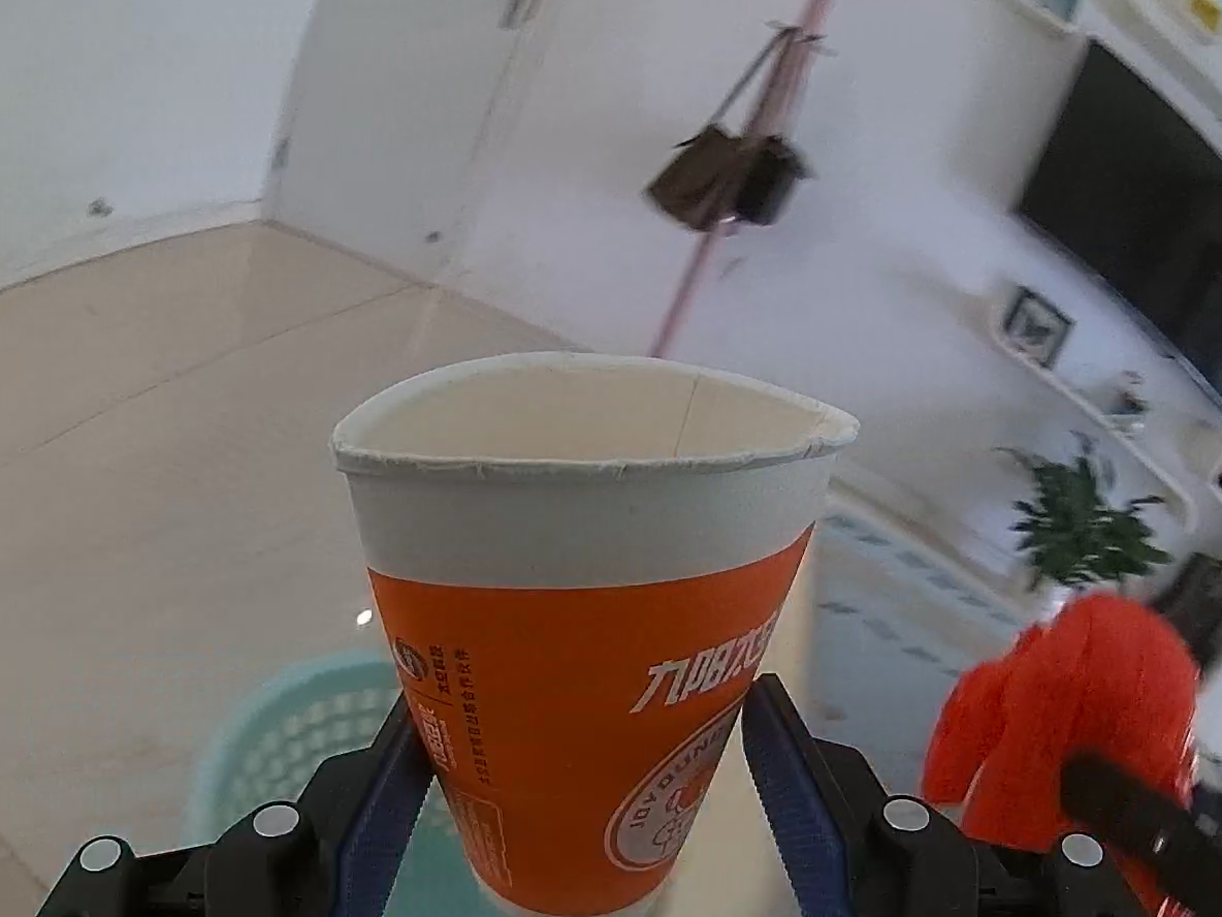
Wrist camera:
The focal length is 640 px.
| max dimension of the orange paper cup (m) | 0.085 |
